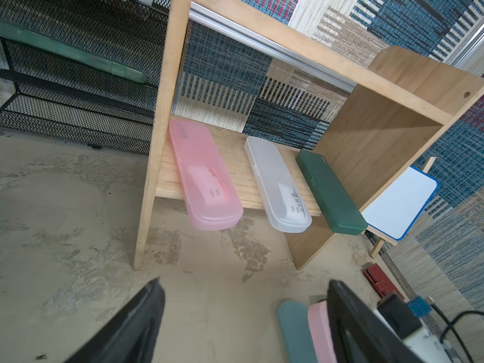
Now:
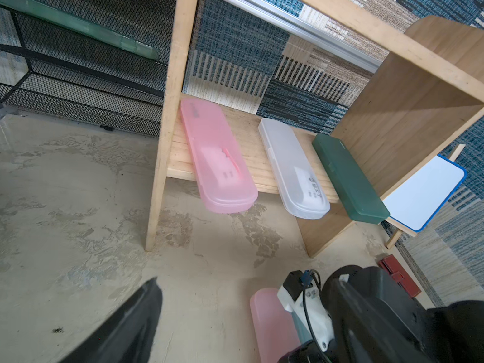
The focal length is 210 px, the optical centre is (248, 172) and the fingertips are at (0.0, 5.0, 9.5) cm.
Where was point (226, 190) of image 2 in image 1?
[213, 208]
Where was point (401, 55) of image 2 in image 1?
[365, 85]
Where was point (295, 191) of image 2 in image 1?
[279, 207]
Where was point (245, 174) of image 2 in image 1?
[231, 191]
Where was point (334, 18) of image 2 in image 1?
[304, 56]
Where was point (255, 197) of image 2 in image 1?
[241, 214]
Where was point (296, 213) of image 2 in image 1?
[280, 227]
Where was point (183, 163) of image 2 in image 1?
[171, 182]
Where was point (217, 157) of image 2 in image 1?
[204, 176]
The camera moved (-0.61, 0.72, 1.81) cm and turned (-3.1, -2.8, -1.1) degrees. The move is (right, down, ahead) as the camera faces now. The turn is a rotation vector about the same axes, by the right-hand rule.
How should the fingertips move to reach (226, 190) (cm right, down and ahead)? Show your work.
In image 1: (213, 208)
Lens distortion: small
Corrected for the turn = (213, 208) rotated by (3.1, 2.8, 1.1) degrees = (223, 196)
Parallax in y = 196 - 190 = 6 px, too small to triangulate
Depth by eye: about 25.3 cm
Right of the camera: about -2.6 cm
Down from the camera: about 2.0 cm
Offset = (right, down, depth) - fingertips = (-2.6, 2.0, 25.3) - (0.0, 5.0, 9.5) = (-2.6, -3.0, 15.8) cm
If I closed now, would that point be between the fingertips? no
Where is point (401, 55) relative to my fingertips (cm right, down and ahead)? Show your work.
In image 1: (365, 85)
Lens distortion: small
Corrected for the turn = (365, 85) rotated by (3.1, 2.8, 1.1) degrees = (384, 71)
Parallax in x = 384 - 401 = -17 px
Pixels from centre = 384 - 248 = 136 px
Depth = (focal length * move right - pixels from centre * move ahead) / parallax = (210 * (-0.61) - 136 * 1.81) / (-17) = (-128.1 - 246.16) / (-17) = -374.26 / (-17) = 22.0 cm
Right of the camera: about 16.2 cm
Down from the camera: about -11.6 cm
Offset = (right, down, depth) - fingertips = (16.2, -11.6, 22.0) - (0.0, 5.0, 9.5) = (16.2, -16.6, 12.5) cm
If I closed now, would that point be between the fingertips? no
